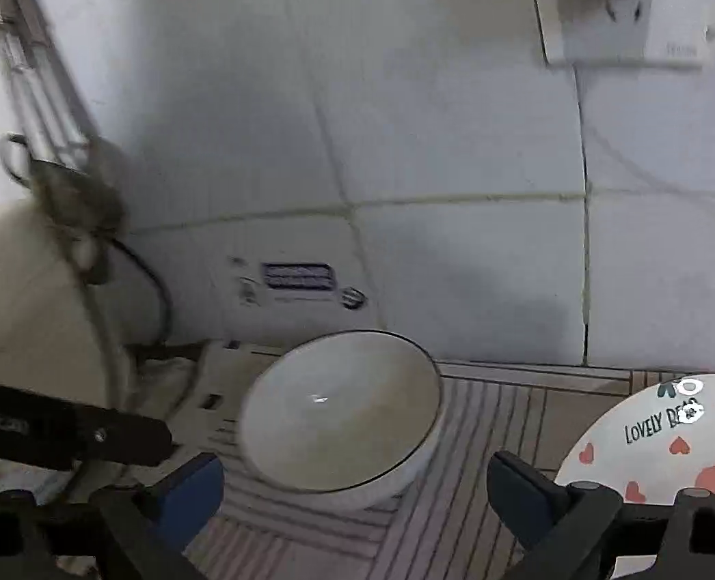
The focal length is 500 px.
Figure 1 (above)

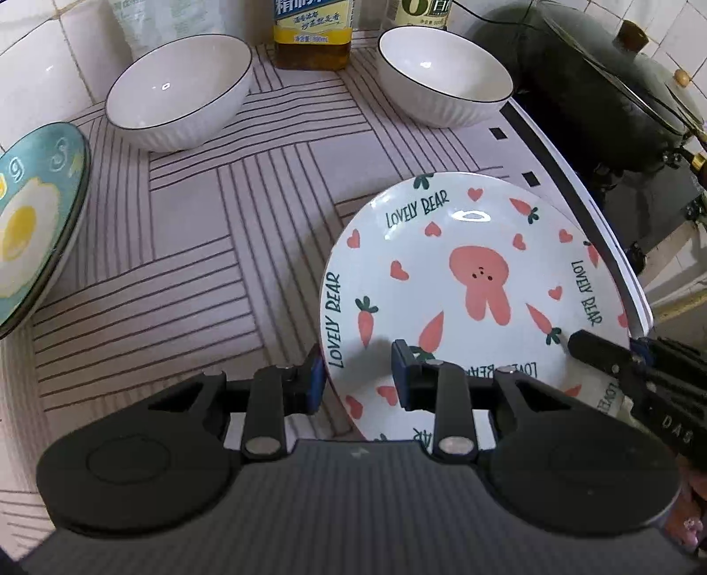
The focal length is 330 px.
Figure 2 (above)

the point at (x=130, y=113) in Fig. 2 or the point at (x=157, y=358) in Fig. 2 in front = The point at (x=157, y=358) in Fig. 2.
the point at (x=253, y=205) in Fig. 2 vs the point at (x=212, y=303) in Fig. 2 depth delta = 32 mm.
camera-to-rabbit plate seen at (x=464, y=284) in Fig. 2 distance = 203 mm.
